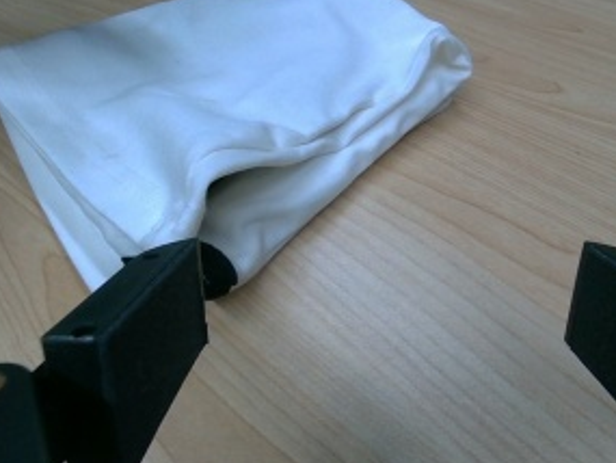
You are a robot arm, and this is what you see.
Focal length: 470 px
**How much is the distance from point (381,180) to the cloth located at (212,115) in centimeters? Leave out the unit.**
7.2

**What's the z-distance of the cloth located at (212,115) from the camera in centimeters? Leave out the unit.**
17.5

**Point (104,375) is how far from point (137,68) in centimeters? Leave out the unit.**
19.6

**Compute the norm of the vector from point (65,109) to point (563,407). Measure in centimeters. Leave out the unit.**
21.9

